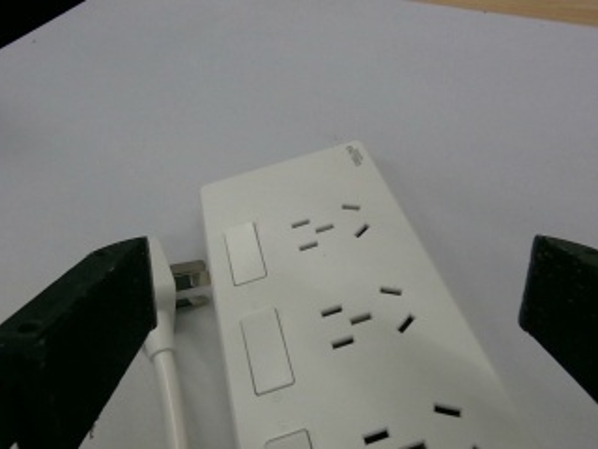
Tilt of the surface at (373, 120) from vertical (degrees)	90°
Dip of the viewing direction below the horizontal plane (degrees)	51°
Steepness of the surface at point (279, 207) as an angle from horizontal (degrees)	1°
